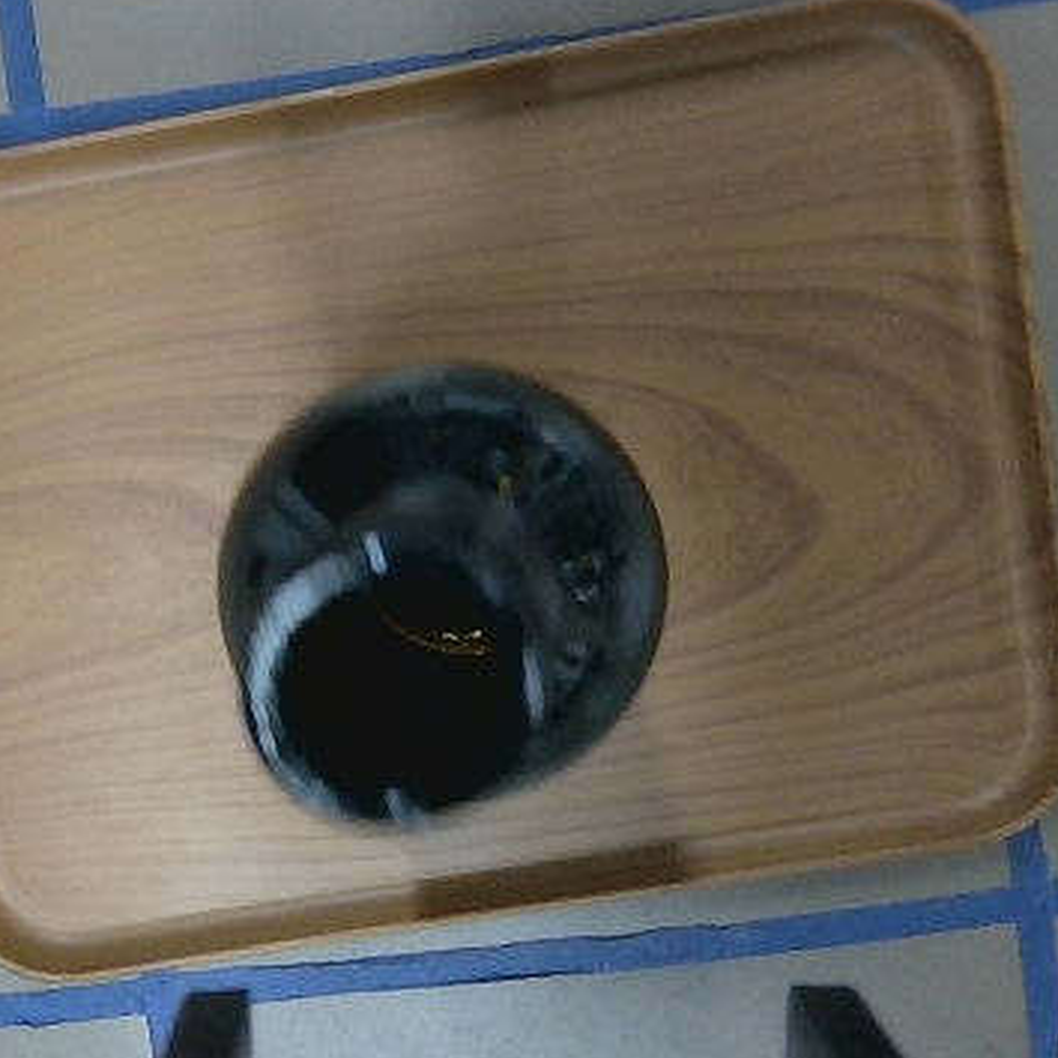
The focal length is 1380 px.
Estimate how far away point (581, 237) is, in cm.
36.6
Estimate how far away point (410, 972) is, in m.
0.389
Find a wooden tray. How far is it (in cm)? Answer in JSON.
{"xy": [730, 228], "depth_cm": 36.4}
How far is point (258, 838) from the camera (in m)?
0.386
